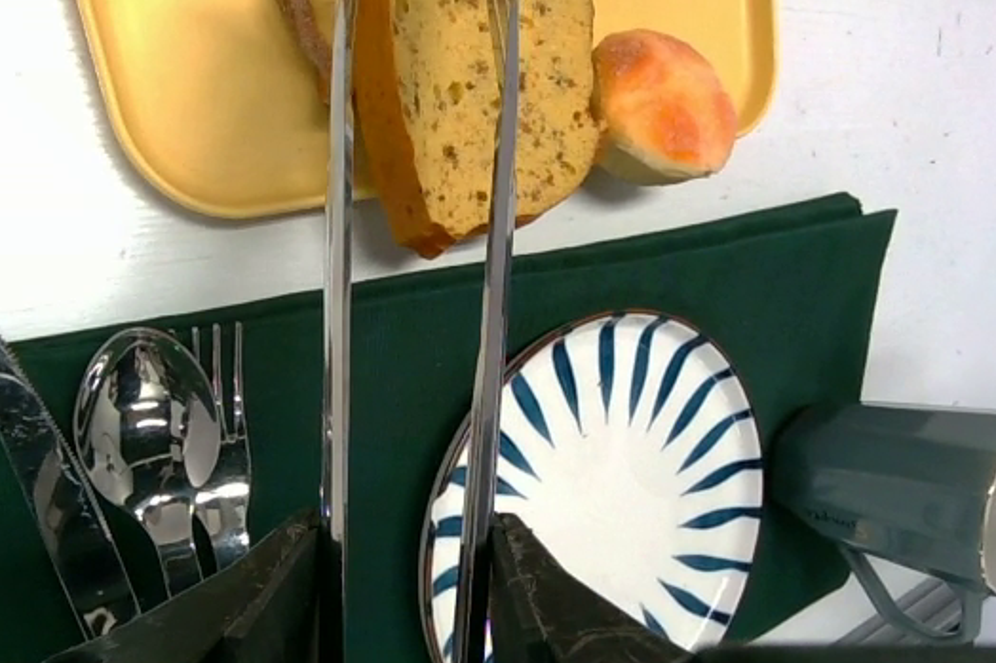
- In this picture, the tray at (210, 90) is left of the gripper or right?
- Left
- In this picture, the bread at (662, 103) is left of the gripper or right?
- Right
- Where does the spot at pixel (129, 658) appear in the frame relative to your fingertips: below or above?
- Below
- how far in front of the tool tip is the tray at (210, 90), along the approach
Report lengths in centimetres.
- ~14.6 cm
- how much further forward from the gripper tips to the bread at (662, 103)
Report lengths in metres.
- ~0.190 m
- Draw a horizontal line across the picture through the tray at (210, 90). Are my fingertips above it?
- No
